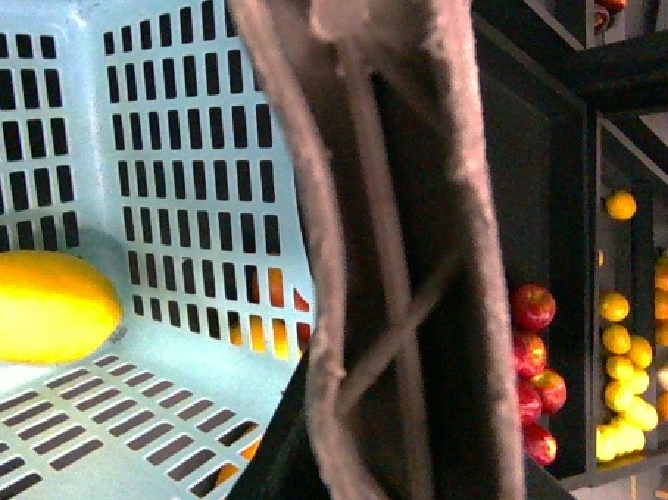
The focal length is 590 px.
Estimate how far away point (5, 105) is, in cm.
29.8
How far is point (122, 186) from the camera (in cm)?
33.0
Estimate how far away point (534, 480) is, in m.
0.061
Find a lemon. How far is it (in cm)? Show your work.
Pixel: (33, 306)
Edge pixels: (35, 250), (35, 365)
Apparent span = 365 − 250 = 115 px
True span ≈ 5.4 cm
Distance from the camera = focal length × true span / apparent span = 590 × 5.4 / 115 = 27.7 cm
